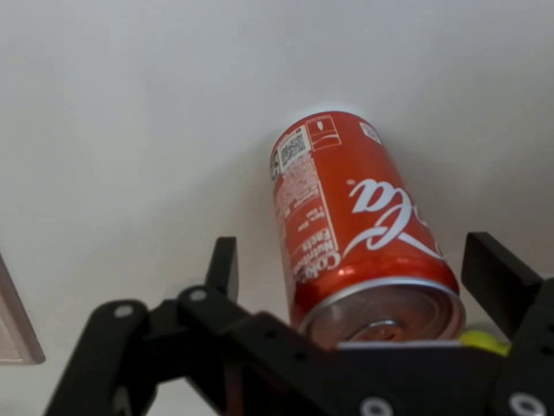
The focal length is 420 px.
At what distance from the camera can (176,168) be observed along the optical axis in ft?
0.68

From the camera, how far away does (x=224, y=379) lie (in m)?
0.10

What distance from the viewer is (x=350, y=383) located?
75mm

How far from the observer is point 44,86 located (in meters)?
0.18

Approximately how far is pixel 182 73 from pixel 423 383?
147mm

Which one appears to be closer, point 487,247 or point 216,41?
point 487,247

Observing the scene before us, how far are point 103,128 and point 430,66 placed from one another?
0.483ft

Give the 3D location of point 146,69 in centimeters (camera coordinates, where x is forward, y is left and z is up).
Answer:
(17.5, 5.4, 5.8)

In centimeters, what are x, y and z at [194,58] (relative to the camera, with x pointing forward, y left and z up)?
(17.3, 3.4, 6.2)

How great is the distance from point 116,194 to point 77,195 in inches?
0.77

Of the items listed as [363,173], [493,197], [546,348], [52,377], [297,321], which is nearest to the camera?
[546,348]

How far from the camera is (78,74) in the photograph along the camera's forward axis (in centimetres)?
17.4

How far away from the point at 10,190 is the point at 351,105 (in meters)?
0.17

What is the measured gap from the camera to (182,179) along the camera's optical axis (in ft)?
0.69

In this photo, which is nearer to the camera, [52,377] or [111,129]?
[111,129]

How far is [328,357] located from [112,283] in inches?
8.05

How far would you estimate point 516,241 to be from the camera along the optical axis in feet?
0.85

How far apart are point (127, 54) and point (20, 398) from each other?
0.30m

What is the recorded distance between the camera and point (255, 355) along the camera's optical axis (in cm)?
8.6

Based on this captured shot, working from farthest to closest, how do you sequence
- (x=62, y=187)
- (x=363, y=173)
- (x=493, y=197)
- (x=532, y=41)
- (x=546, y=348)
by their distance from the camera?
1. (x=493, y=197)
2. (x=62, y=187)
3. (x=532, y=41)
4. (x=363, y=173)
5. (x=546, y=348)

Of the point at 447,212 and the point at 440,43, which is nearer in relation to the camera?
the point at 440,43

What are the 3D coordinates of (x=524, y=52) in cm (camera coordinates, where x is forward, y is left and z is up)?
(18.4, -10.6, 6.7)

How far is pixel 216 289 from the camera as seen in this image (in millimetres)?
122
